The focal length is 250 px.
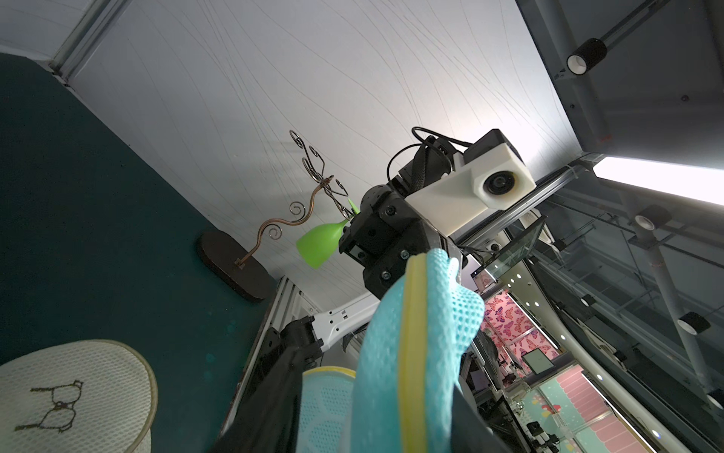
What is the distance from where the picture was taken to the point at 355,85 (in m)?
0.690

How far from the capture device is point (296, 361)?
9.9 cm

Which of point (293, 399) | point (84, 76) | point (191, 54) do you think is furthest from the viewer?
point (191, 54)

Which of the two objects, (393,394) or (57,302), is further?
(57,302)

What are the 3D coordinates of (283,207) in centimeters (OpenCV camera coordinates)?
(-23.1, -3.5, 79.4)

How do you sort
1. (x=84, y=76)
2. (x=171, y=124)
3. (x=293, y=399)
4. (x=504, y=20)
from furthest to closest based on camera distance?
(x=171, y=124) → (x=504, y=20) → (x=84, y=76) → (x=293, y=399)

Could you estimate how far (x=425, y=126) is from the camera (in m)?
0.699

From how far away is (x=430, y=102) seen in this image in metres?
0.683

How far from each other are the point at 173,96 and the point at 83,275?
0.509 metres

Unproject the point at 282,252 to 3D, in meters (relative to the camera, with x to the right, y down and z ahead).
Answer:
(-0.246, 0.104, 0.834)

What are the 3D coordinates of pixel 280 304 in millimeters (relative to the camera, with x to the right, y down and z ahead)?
(-209, 218, 689)

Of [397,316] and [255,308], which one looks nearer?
[397,316]

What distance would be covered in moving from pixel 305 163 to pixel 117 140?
51.4cm

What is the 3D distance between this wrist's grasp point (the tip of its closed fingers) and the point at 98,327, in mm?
508

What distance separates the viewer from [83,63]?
498mm

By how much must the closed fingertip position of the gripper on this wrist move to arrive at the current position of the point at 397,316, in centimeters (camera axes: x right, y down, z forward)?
(1.5, -1.5, 0.3)

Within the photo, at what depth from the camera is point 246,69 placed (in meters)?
0.698

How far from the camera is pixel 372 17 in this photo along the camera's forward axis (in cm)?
64.7

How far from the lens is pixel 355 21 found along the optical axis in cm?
65.3

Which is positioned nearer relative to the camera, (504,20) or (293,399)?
(293,399)

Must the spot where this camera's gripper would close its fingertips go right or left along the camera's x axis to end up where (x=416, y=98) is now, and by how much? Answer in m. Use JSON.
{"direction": "right", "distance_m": 0.157}

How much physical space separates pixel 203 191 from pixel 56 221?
354 mm

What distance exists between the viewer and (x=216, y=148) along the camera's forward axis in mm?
762

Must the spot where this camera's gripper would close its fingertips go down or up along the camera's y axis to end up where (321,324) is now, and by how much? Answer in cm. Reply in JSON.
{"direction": "down", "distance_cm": 17.1}

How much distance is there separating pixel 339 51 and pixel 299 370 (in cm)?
74.4

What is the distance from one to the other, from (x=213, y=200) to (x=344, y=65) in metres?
0.549
